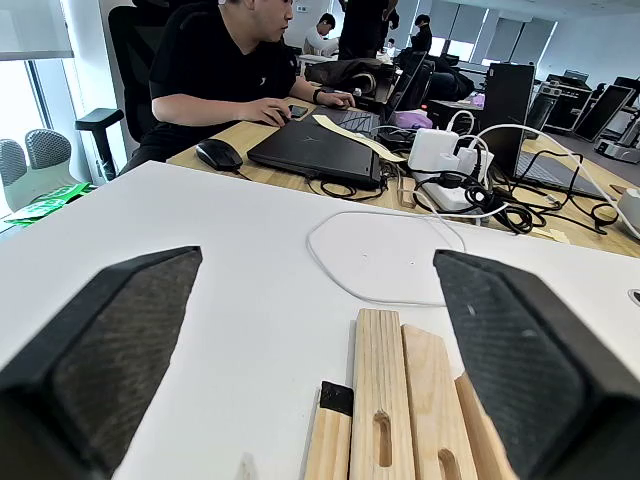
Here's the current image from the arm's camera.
The spot at pixel (x=404, y=125) appears at a camera distance of 92.4 cm.
From the lens, the spot at pixel (x=44, y=276) is about 26.9 cm away.
A string stretched from the spot at pixel (x=307, y=177) to the spot at pixel (x=435, y=144) would measure 25.0 cm.
